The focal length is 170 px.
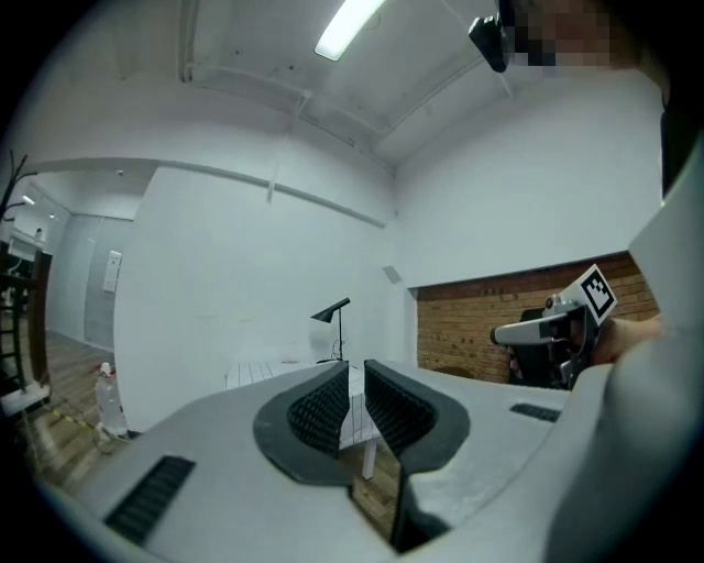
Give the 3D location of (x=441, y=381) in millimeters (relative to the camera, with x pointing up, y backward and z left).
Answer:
(-50, -69, -44)

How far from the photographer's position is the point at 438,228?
1503 mm

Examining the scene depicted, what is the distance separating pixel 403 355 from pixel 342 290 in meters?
0.93

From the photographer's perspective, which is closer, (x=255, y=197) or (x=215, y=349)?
(x=215, y=349)

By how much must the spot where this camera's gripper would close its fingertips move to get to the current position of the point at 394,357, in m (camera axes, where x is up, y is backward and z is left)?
(-0.788, -1.544, -0.432)

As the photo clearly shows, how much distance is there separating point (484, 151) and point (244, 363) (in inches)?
106.00

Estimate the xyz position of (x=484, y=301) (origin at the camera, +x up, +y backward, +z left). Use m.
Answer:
(-0.191, -1.192, -1.114)

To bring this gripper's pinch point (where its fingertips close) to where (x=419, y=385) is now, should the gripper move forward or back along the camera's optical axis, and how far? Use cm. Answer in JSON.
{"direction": "back", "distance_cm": 4.2}

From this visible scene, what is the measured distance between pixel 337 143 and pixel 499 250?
6.599ft

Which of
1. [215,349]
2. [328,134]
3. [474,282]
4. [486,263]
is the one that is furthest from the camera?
[328,134]

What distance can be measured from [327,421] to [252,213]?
4.753 feet

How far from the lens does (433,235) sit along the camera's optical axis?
1.53 meters

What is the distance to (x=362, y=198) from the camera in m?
1.72

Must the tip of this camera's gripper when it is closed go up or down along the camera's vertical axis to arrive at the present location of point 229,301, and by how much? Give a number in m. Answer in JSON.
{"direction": "down", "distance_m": 0.101}

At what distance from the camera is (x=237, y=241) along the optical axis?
1061 millimetres

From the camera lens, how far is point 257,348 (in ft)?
3.40

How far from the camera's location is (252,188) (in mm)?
1156

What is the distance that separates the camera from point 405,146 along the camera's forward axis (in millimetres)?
1770

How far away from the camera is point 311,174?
141.6 cm

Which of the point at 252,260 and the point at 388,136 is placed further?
the point at 388,136

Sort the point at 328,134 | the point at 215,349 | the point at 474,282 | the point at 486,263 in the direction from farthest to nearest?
the point at 328,134
the point at 474,282
the point at 486,263
the point at 215,349

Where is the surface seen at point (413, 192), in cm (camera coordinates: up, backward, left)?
(104.6, -181.0, -72.1)

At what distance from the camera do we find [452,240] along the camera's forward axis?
1373 millimetres

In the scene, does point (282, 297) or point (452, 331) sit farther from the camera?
point (452, 331)

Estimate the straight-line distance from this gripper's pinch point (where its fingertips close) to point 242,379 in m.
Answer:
0.97

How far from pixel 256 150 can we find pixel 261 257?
1015 mm

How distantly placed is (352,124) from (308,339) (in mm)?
2566
